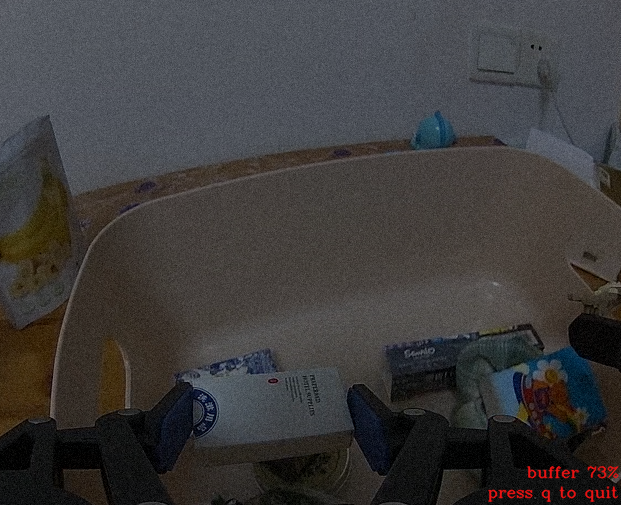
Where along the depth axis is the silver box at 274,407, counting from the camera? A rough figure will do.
around 135 millimetres
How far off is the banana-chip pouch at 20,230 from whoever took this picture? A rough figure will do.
around 270 millimetres
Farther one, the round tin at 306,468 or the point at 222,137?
the point at 222,137
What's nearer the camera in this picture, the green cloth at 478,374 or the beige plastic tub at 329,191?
the green cloth
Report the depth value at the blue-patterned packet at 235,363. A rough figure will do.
around 239 millimetres
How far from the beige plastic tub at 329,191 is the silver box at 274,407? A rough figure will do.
around 138 millimetres
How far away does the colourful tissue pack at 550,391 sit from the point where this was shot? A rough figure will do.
around 179 millimetres
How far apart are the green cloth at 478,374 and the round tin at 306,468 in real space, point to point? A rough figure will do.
around 105 millimetres
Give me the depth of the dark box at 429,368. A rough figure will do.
around 228 millimetres
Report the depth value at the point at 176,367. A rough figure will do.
around 252 millimetres
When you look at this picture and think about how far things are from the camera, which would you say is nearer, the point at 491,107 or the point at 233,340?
the point at 233,340
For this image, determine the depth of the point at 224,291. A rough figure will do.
around 257 millimetres
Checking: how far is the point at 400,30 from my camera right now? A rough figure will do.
around 459 millimetres
